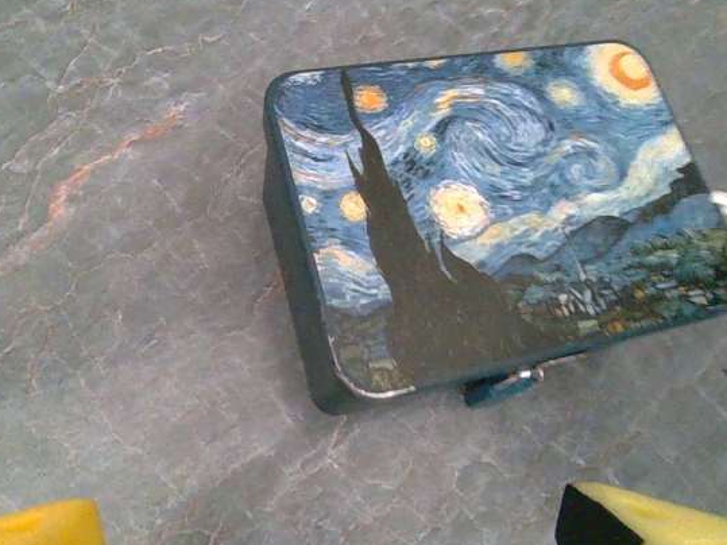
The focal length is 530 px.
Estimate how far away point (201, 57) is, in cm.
28.7
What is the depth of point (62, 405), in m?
0.225
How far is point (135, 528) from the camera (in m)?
0.216
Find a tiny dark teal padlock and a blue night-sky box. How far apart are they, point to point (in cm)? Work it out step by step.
Tiny dark teal padlock: at (503, 386), depth ≈ 22.7 cm
Blue night-sky box: at (490, 207), depth ≈ 19.9 cm
Offset across the image ≈ 7.3 cm
Depth offset = 22.7 − 19.9 = 2.8 cm
Total distance = √(offset across the image² + depth offset²) = √(7.3² + 2.8²) = 7.8 cm
